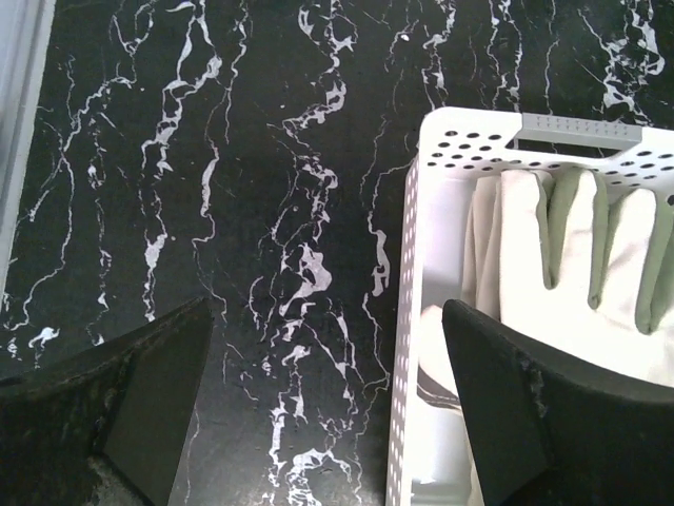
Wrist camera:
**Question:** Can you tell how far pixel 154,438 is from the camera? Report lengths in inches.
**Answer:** 4.0

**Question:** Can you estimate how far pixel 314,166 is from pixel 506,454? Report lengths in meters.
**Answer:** 0.275

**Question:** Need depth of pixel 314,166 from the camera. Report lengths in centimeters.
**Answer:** 33.8

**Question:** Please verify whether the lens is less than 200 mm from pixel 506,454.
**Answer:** yes

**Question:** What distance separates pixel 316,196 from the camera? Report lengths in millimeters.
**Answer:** 334

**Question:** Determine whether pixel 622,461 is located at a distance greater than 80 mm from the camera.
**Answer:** no

